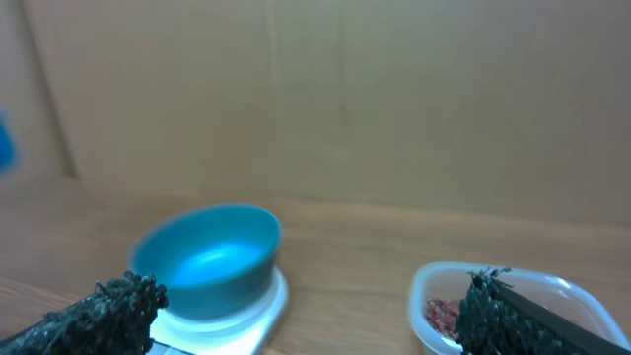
Query: I'd like to know the distance between the surface at (505, 297) and the surface at (424, 223). Tell me briefly.
Result: roughly 51.4 cm
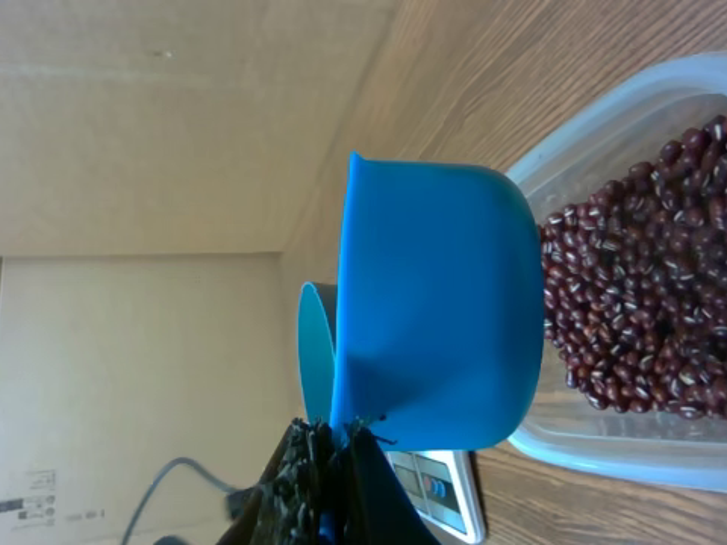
Query: I'd like to know the distance between the surface at (221, 112) and the surface at (179, 420). Tell me briefly.
Result: roughly 75.7 cm
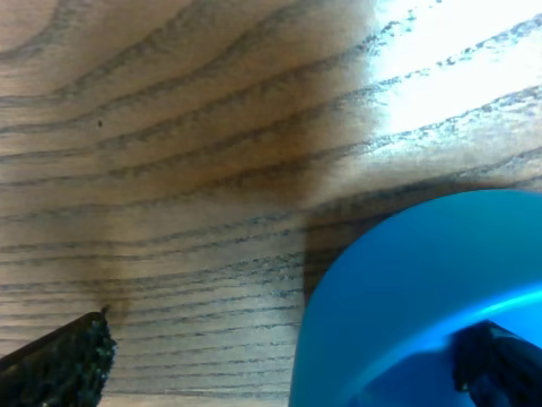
Query: I'd like to know the distance between the surface at (421, 25) and the surface at (246, 100). Tell me briefly.
Result: roughly 3.8 cm
